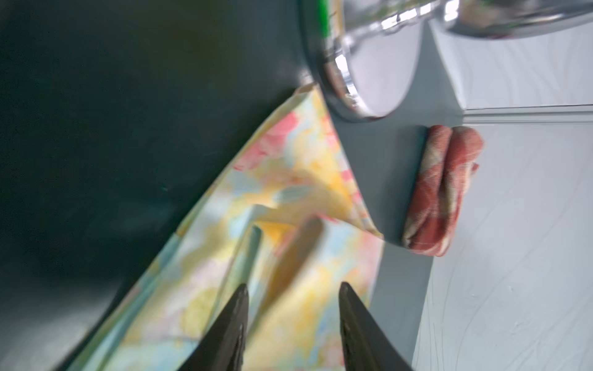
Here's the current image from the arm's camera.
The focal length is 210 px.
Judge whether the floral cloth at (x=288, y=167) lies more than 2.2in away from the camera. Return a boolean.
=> True
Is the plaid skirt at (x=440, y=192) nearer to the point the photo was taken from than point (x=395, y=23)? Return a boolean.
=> False
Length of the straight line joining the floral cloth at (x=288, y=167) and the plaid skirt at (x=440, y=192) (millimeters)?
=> Approx. 301mm.
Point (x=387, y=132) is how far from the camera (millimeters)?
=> Approx. 237mm.
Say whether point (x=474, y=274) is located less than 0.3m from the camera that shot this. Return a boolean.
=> False
